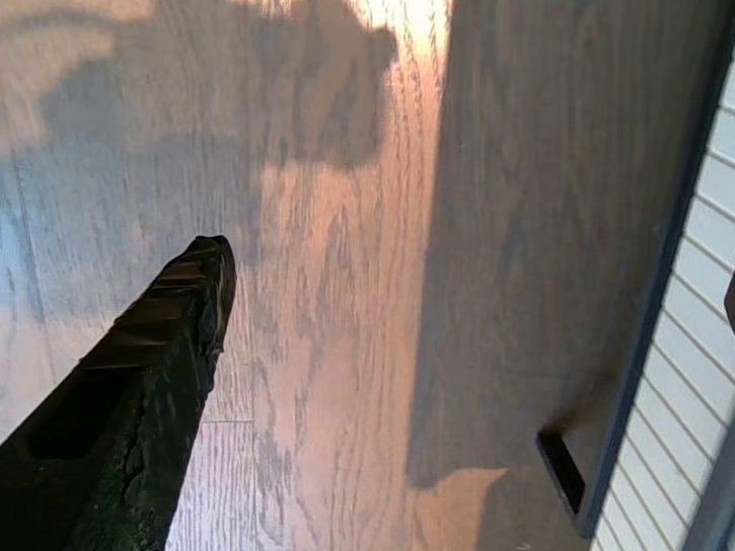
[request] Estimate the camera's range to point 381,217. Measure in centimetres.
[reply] 42.6 centimetres
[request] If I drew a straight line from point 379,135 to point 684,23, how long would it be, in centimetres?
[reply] 19.9 centimetres
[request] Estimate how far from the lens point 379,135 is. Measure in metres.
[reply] 0.403 metres
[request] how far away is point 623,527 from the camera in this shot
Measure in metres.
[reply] 0.368 metres
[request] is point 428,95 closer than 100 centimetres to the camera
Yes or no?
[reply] Yes
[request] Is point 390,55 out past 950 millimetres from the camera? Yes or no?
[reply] No
